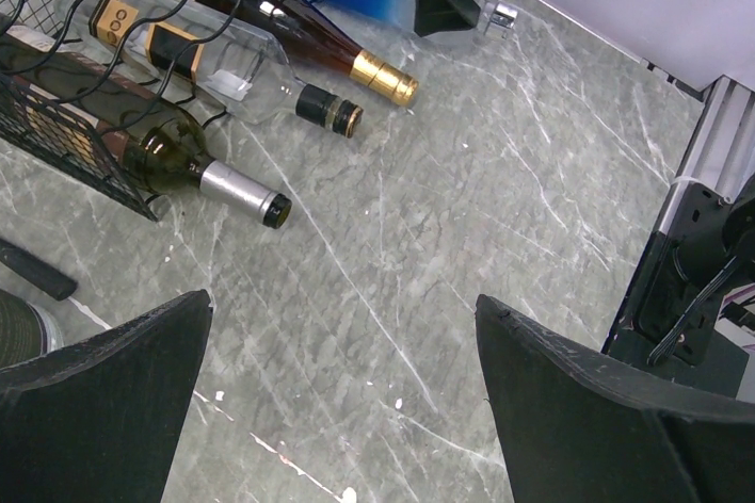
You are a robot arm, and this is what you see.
Horizontally in the camera view, the space between the gold cap near column 375, row 74 and the dark bottle near column 159, row 150 lies on which side of the dark bottle near column 159, row 150, right or left?
=> right
Seen from the camera, which direction should I sweep my arm to get from the dark bottle near column 159, row 150 over to the gold cap near column 375, row 74: right or left?
=> right
After turning the picture upside down, would the gold cap near column 375, row 74 end up nearer the top edge than the dark bottle near column 159, row 150?
=> no
